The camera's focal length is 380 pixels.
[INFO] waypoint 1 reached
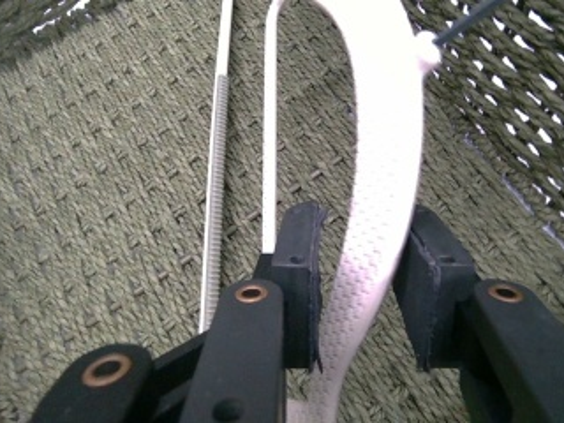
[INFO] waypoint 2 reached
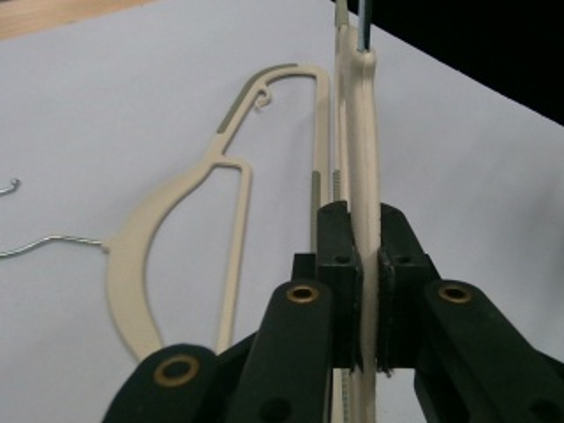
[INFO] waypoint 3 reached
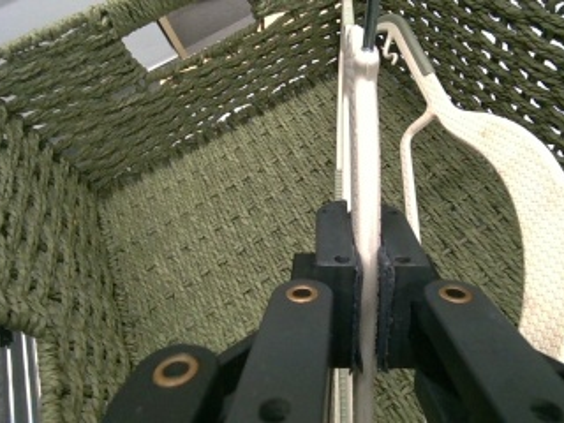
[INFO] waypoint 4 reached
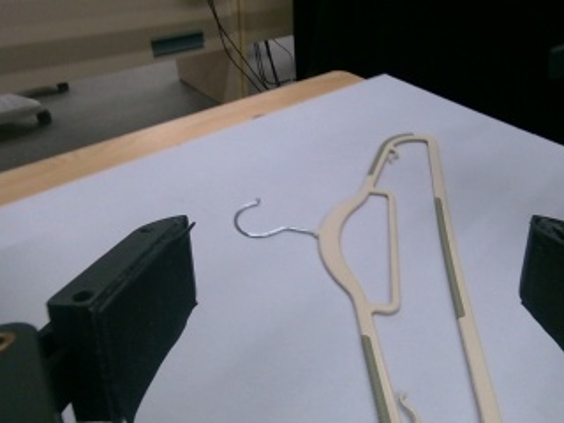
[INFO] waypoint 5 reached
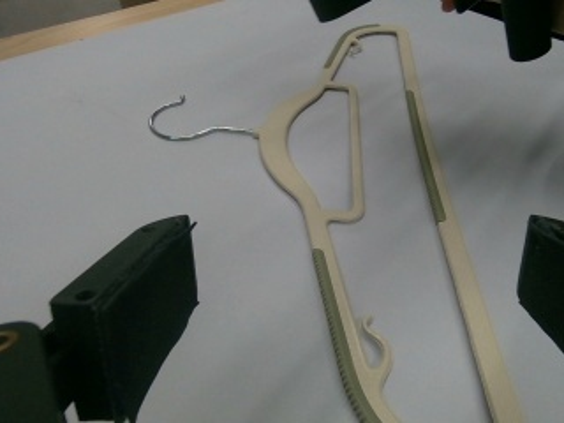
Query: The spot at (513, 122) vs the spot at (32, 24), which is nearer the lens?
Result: the spot at (513, 122)
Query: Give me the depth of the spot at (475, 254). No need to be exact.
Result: around 20 centimetres
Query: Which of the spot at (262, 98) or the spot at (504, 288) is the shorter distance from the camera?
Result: the spot at (504, 288)
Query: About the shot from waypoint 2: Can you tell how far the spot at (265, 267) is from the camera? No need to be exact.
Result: around 23 centimetres
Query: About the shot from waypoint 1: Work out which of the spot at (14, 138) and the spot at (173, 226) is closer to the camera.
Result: the spot at (173, 226)
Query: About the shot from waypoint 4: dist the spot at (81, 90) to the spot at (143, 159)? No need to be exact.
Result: around 184 centimetres
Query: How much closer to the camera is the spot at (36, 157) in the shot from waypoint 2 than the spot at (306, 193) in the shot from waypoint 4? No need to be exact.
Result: 14 centimetres
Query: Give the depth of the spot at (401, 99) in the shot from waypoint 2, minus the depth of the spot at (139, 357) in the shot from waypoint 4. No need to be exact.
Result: 27 centimetres
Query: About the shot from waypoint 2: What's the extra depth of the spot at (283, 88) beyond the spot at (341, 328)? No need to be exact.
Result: around 25 centimetres
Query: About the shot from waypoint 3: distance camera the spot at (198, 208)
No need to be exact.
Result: around 28 centimetres
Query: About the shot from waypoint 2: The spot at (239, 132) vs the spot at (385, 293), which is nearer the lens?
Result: the spot at (385, 293)
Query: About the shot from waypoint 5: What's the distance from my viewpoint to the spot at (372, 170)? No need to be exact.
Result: around 25 centimetres
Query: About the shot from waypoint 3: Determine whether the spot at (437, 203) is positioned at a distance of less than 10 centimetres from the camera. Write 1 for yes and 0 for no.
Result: 0
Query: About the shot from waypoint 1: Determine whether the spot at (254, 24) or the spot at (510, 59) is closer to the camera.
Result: the spot at (510, 59)
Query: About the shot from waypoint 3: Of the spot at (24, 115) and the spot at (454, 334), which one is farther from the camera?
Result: the spot at (24, 115)
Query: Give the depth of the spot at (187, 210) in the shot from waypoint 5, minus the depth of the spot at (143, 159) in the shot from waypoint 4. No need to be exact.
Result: -22 centimetres
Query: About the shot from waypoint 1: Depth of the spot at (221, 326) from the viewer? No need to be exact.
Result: around 6 centimetres
